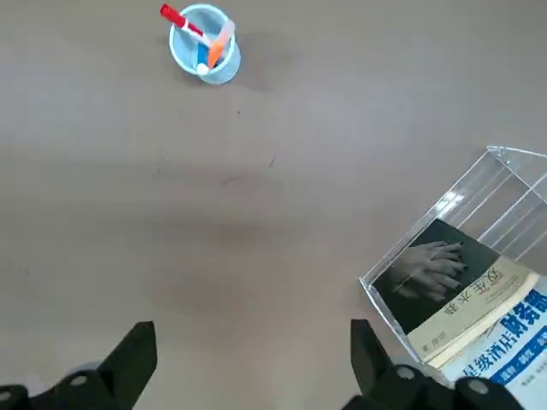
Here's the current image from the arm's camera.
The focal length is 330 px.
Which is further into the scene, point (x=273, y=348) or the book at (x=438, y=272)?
Point (x=273, y=348).

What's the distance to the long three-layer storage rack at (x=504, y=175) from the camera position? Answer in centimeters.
~54.7 centimeters.

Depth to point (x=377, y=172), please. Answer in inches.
~22.1 inches.

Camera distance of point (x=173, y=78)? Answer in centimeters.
~55.0 centimeters.

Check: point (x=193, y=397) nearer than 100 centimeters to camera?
Yes.

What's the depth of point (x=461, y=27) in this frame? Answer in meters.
~0.511 meters.

